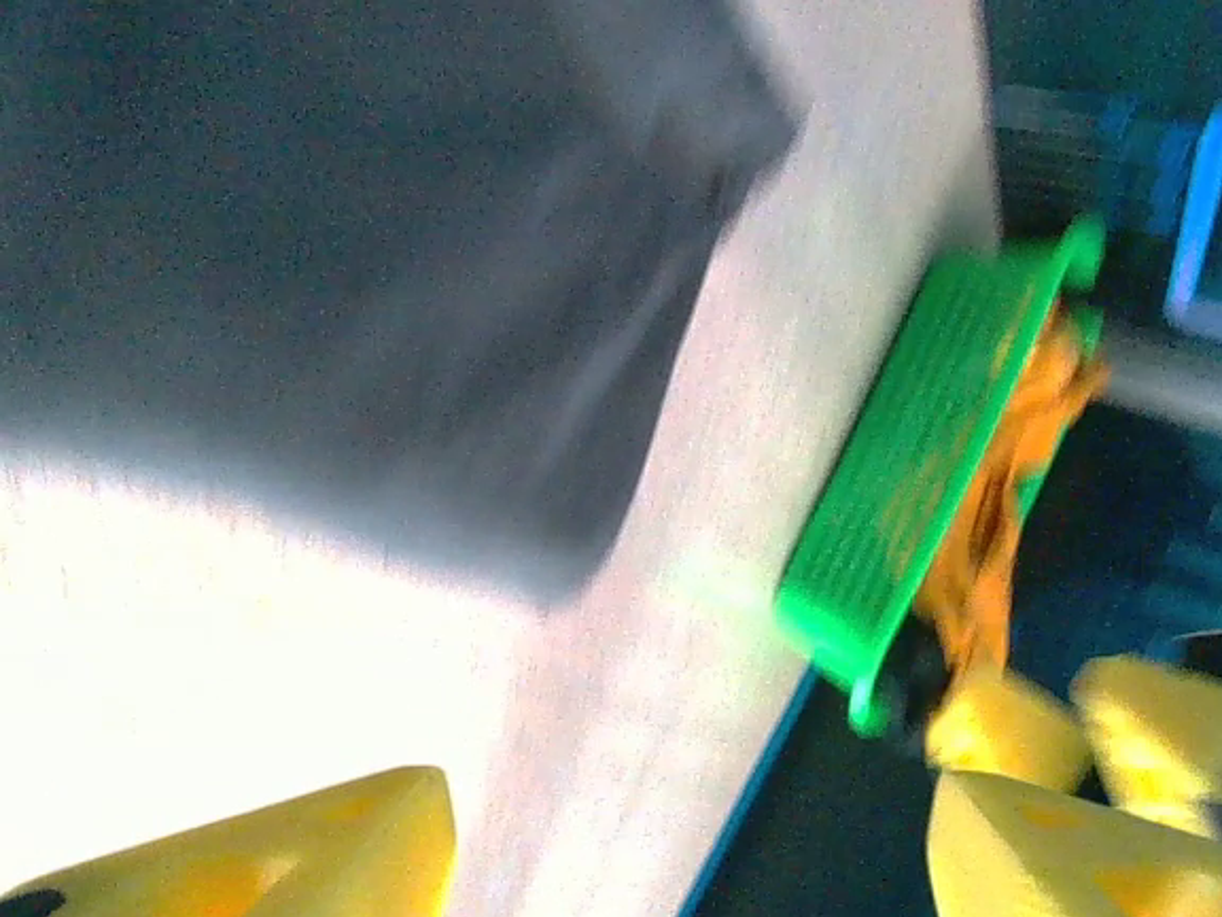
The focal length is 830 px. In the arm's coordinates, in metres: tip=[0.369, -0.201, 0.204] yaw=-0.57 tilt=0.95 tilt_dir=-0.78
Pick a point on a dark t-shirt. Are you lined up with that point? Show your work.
Dark t-shirt: at (361, 255)
Going straight down, the gripper lands at: (37, 374)
Error right in the picture ~ 0.067 m
Error up in the picture ~ 0.013 m
Picture right, in the arm's axes = (cos(yaw), sin(yaw)) = (cos(-0.57), sin(-0.57)) = (0.842, -0.540)
Picture up, in the arm's axes = (-sin(yaw), cos(yaw)) = (0.540, 0.842)
Move = error right * picture right + error up * picture up = 0.067 * (0.842, -0.540) + 0.013 * (0.540, 0.842) = (0.063, -0.025) m
Target = tip + move = (0.369, -0.201) + (0.063, -0.025) = (0.432, -0.226) m
Length of the move = sqrt(0.063**2 + (-0.025)**2) = 0.068 m
Lined up (within 0.02 m)? 0.068 >= 0.02, so no
